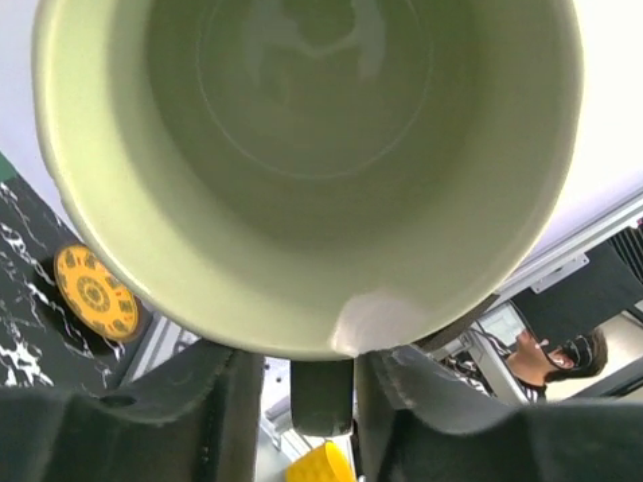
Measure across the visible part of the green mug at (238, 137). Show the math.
True size ~ 8.9 cm
Edges: (41, 137), (573, 137)
Apparent size = 573 - 41 = 532 px
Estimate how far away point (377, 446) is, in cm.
8.7
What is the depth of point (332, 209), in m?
0.133
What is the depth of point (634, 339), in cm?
453.5
